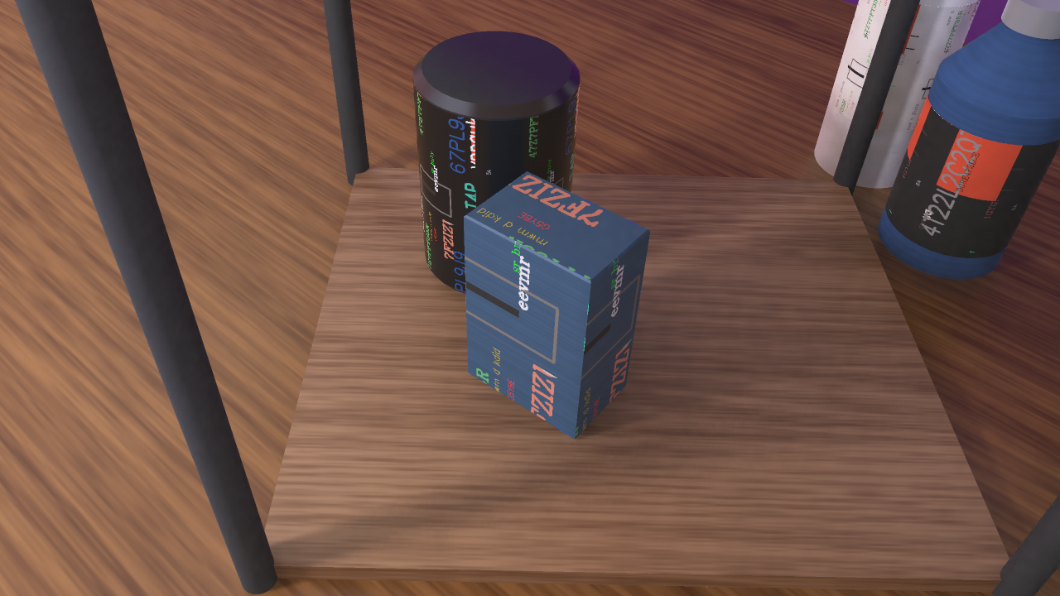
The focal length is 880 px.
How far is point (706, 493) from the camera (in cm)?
35.8
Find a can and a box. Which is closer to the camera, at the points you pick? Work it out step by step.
Can: at (488, 130), depth: about 36.6 cm
Box: at (551, 300), depth: about 33.3 cm
Compare the depths: 33.3 < 36.6
Closer: box
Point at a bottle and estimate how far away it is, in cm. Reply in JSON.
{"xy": [979, 147], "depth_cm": 42.2}
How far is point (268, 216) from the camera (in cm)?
49.5
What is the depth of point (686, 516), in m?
0.35
